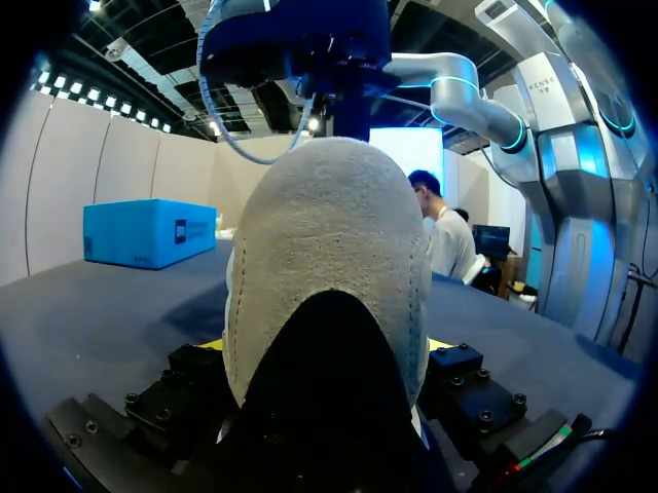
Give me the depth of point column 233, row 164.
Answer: 2.286 m
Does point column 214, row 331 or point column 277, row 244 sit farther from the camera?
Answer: Point column 214, row 331
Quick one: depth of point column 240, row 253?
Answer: 0.076 m
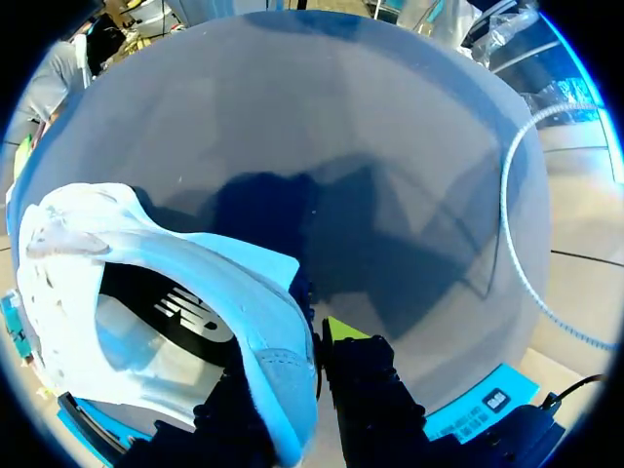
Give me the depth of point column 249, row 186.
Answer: 0.153 m
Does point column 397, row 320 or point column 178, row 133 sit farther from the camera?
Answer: Point column 397, row 320
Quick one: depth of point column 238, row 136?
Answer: 0.148 m
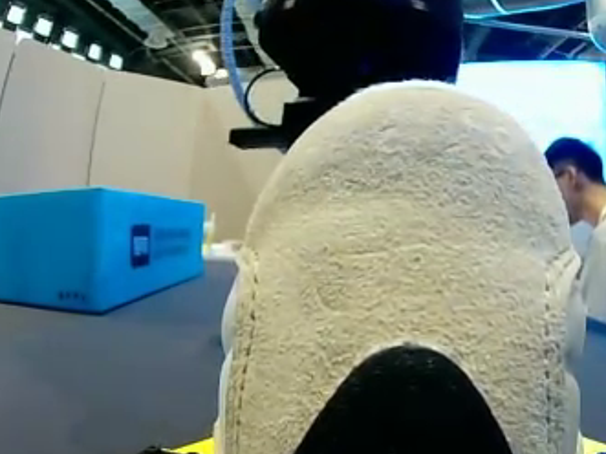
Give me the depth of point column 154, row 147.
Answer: 2.545 m
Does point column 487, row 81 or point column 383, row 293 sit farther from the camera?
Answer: Point column 487, row 81
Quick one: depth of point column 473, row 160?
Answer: 0.063 m
